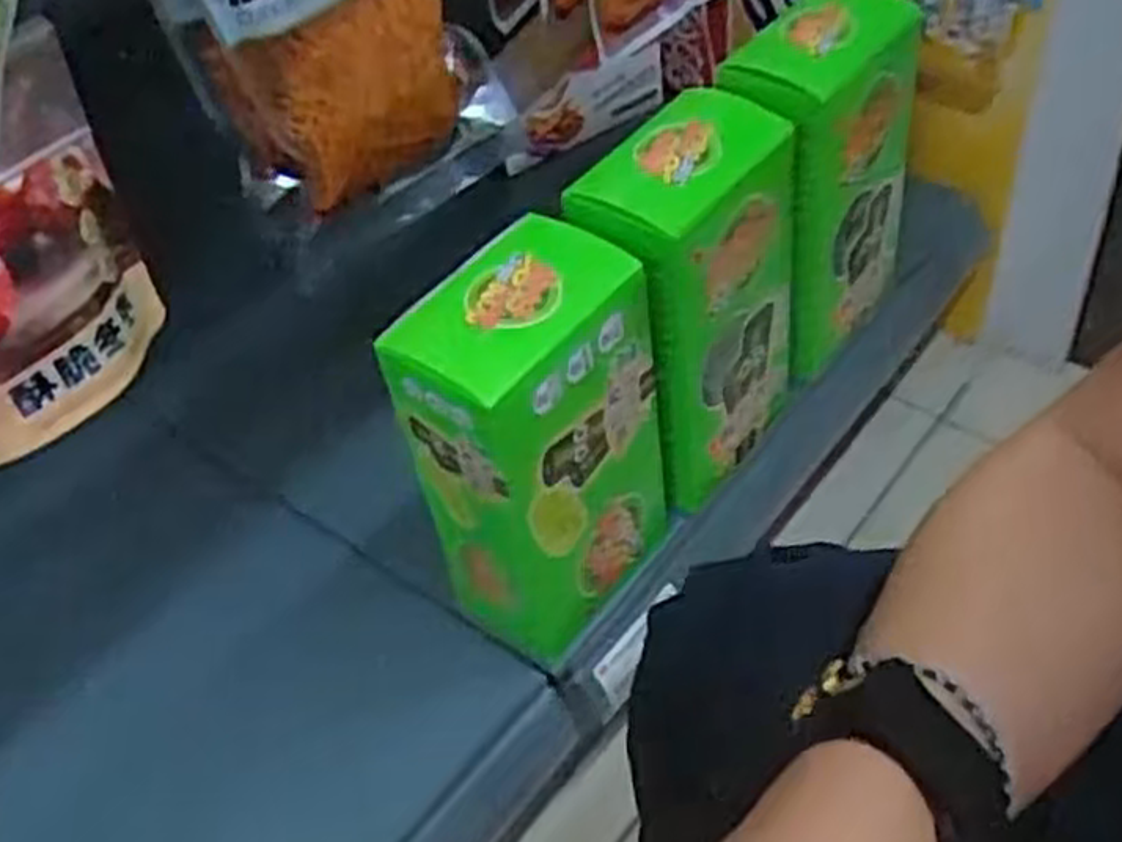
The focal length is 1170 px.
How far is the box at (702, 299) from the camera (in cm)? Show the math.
Opposite edges: (712, 89), (683, 511)
Physical span ≈ 25.9 cm
Span in pixels = √((712 - 683)² + (511 - 89)²) = 423 px
Depth = focal length · physical span / span in pixels = 1170 · 25.9 / 423 = 71.6 cm
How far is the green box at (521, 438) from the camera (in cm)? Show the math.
Opposite edges: (478, 249), (598, 610)
Physical span ≈ 21.3 cm
Span in pixels = √((598 - 478)² + (610 - 249)²) = 380 px
Depth = focal length · physical span / span in pixels = 1170 · 21.3 / 380 = 65.6 cm
